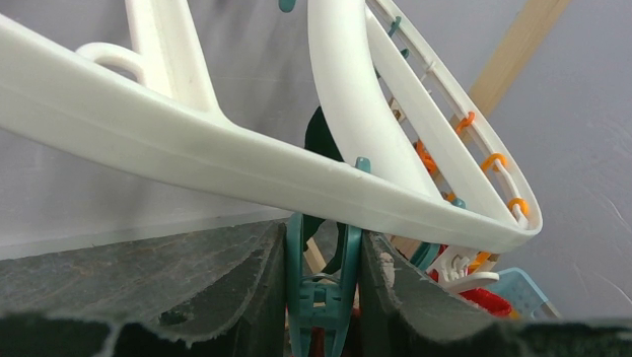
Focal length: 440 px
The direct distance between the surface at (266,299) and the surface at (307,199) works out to 28 mm.
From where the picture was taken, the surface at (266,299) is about 86 mm away.
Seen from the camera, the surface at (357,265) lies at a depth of 127 mm.
